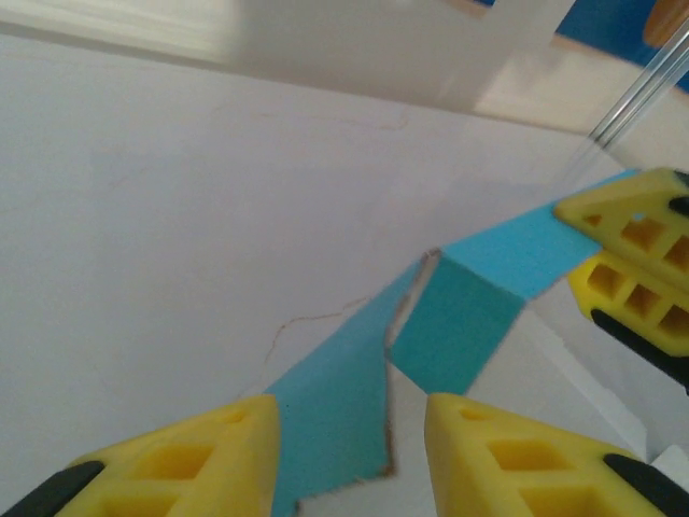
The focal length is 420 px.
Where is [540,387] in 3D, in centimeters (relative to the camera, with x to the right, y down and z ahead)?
(12.9, 8.5, 27.8)

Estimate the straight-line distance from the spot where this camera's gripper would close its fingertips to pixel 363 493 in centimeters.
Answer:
12.0

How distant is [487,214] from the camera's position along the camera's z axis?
0.414 meters

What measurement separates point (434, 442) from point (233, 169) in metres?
0.270

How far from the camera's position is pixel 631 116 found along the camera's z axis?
738 millimetres

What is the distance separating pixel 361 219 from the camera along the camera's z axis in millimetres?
331

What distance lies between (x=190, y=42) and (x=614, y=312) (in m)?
0.423

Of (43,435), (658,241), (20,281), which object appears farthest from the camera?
(20,281)

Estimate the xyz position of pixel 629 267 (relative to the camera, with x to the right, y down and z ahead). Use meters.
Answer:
(0.091, 0.003, 0.135)

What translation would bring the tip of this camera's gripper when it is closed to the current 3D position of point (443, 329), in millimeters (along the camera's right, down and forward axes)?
(24, -16, 16)

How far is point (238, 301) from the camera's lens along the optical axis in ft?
0.775

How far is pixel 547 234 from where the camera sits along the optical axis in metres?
0.136

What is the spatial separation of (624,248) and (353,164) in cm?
27.6

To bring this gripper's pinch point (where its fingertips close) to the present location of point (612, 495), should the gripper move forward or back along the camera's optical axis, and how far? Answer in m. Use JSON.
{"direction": "back", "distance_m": 0.039}

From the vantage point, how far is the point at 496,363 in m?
0.277

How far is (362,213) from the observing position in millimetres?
337

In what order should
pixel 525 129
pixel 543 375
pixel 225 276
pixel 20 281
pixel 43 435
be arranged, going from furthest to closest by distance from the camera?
1. pixel 525 129
2. pixel 543 375
3. pixel 225 276
4. pixel 20 281
5. pixel 43 435

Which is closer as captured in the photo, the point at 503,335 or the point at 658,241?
the point at 503,335

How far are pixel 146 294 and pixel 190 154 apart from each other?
0.131m

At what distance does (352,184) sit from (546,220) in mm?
228

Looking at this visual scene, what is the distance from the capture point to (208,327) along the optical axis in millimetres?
217

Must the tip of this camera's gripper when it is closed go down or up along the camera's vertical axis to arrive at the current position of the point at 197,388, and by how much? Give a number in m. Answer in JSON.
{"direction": "down", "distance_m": 0.025}

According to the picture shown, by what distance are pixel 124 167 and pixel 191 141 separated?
5.9 centimetres

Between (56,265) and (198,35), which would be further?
(198,35)

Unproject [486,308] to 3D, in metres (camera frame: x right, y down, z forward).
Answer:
(0.034, 0.012, 0.103)

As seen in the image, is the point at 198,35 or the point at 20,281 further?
the point at 198,35

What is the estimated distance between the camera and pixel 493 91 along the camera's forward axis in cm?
60.7
